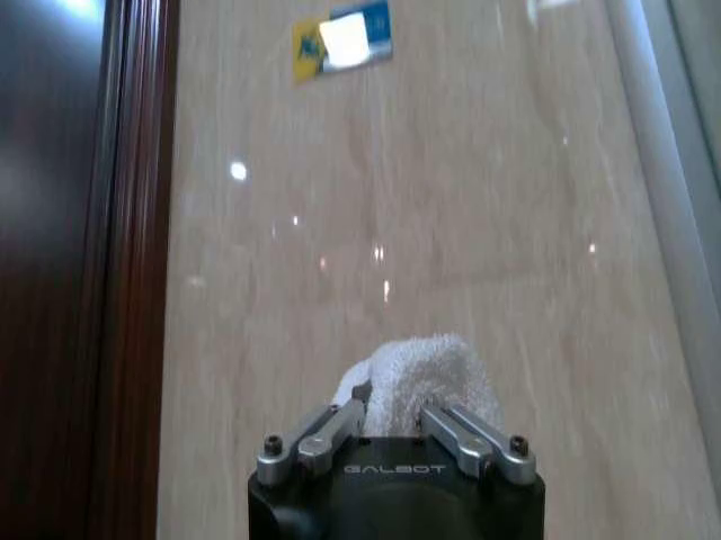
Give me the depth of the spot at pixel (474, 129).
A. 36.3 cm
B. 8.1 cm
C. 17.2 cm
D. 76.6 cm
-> A
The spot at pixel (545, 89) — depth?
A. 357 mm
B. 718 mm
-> A
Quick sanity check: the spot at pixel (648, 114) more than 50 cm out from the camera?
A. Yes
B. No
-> B
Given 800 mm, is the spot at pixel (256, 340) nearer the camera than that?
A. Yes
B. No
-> A
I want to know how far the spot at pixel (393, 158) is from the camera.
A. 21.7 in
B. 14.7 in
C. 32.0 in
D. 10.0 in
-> B
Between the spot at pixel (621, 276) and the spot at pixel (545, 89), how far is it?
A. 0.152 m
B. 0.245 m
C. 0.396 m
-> A
